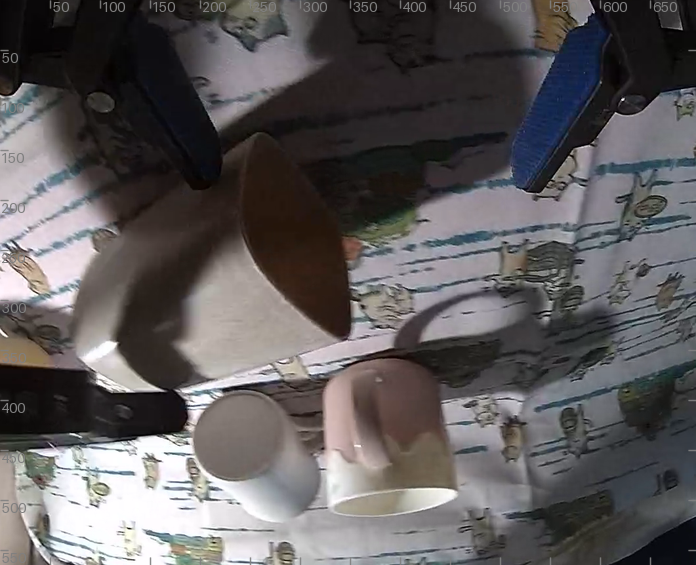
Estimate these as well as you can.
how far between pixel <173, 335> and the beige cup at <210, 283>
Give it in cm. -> Approximately 2.7 cm.
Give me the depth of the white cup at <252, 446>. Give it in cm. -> Approximately 24.8 cm.
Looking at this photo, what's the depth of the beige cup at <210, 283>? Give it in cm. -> Approximately 10.8 cm.
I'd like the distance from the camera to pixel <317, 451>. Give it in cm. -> Approximately 33.1 cm.
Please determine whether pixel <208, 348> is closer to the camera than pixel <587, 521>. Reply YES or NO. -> YES.
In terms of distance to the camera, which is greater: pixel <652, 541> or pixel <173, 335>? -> Pixel <652, 541>.
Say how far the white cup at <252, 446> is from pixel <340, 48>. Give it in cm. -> Approximately 23.6 cm.
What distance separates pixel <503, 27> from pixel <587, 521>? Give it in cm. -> Approximately 38.7 cm.
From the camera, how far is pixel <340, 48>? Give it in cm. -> Approximately 12.2 cm.
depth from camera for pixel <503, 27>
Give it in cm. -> Approximately 11.5 cm.
